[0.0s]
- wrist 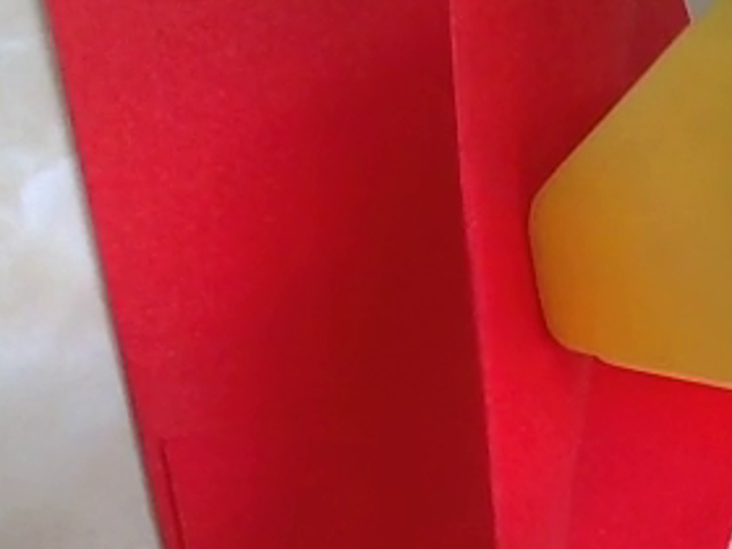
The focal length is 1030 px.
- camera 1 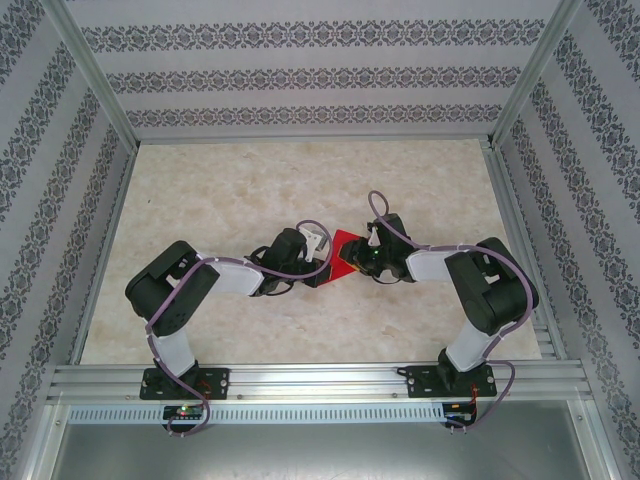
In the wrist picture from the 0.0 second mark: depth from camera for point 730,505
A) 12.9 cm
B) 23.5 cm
A)
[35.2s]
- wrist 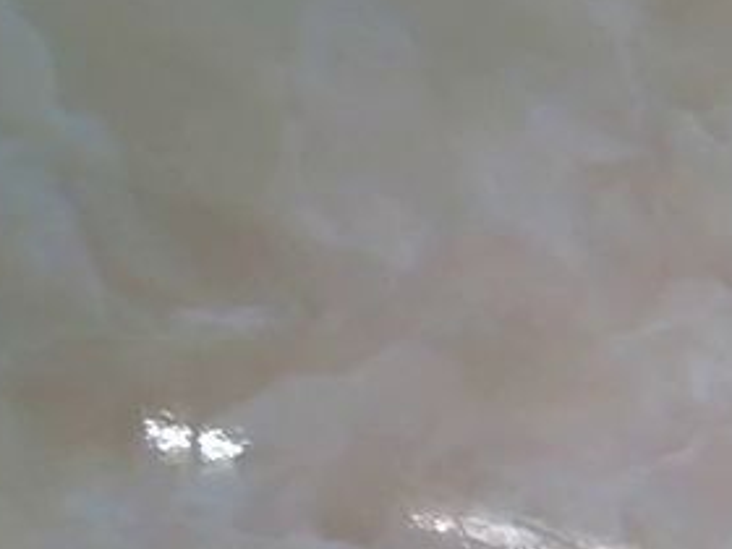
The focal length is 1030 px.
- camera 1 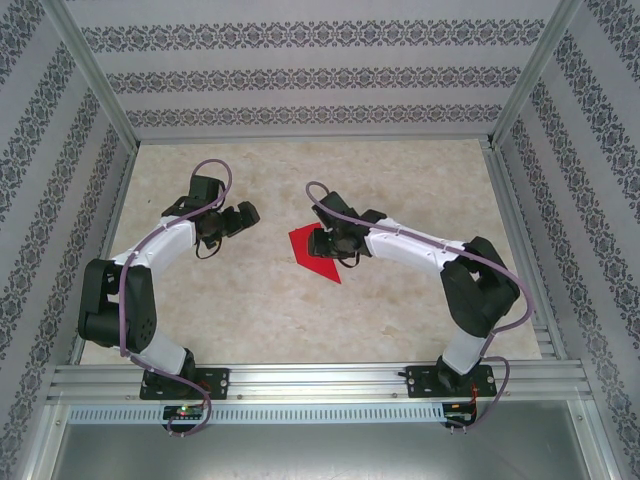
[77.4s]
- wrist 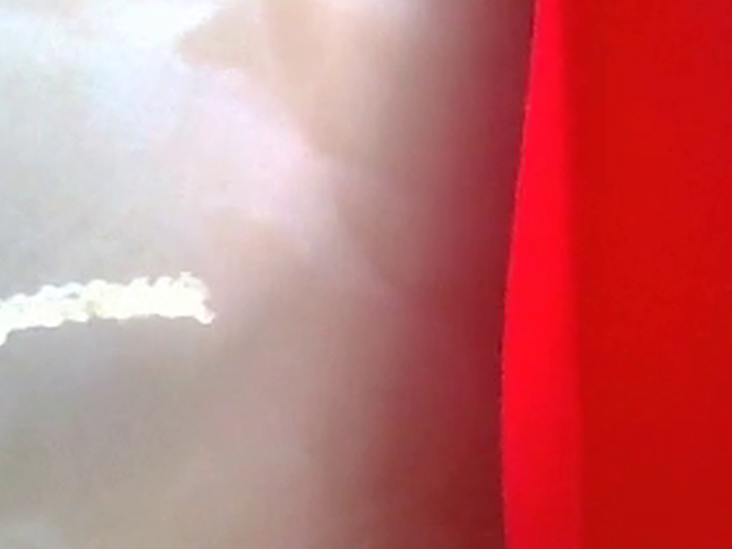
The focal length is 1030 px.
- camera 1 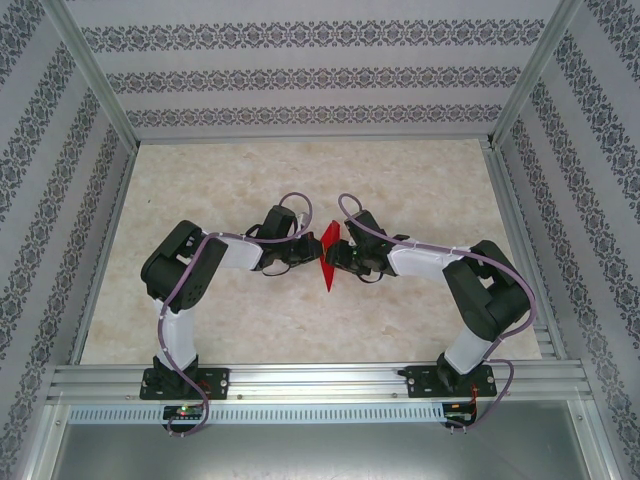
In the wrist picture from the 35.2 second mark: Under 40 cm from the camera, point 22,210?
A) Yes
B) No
A)
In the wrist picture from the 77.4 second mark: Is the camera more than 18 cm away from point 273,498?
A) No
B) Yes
A)
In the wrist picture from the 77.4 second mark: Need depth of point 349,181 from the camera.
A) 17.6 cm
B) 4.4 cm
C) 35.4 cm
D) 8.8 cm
D)
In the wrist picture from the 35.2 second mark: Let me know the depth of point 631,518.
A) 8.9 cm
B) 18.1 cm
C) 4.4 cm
B)
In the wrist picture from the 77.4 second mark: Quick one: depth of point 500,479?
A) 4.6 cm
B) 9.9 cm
B)
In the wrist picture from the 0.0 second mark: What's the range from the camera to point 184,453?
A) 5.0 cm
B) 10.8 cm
B)
